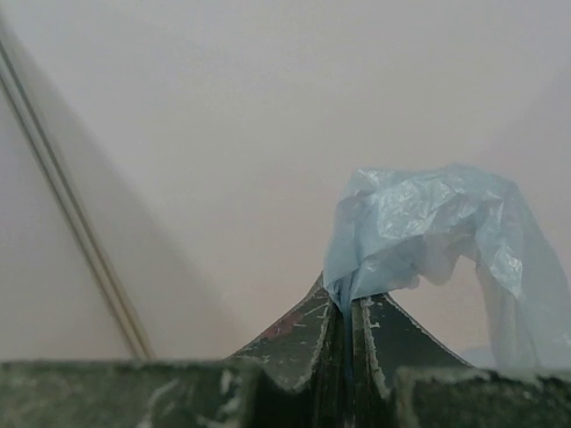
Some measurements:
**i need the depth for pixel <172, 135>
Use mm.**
I'd say 858 mm.

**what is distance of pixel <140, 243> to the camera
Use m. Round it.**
Maybe 1.02 m.

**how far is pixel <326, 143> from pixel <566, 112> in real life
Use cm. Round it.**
It's about 33 cm.

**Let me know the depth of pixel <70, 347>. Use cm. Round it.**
The camera is 104 cm from pixel <70, 347>.

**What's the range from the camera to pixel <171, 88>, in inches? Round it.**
32 in.

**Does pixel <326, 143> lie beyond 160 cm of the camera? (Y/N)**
N

